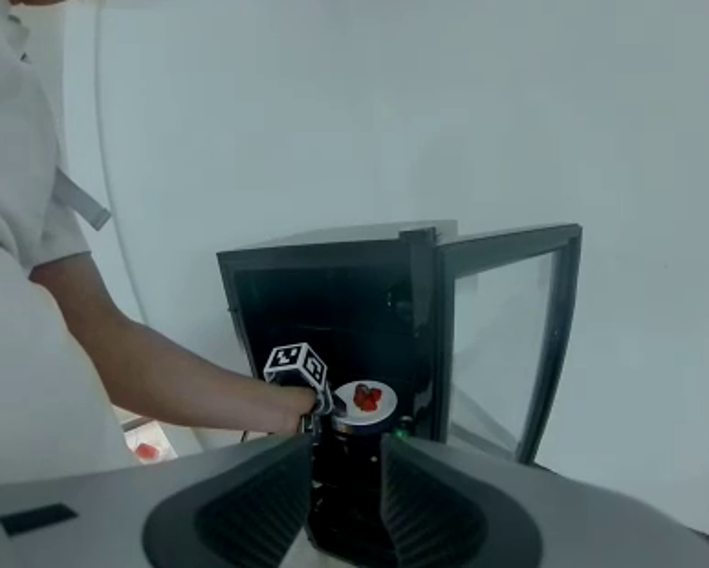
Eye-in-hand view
> How far away from the viewer does the plate sit (cm)? Return JSON.
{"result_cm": 59.6}
> Tell me the distance from the camera to the spot at x=358, y=242. I need it in cm. Return JSON.
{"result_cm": 36.6}
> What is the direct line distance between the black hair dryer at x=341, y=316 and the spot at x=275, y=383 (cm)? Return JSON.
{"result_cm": null}
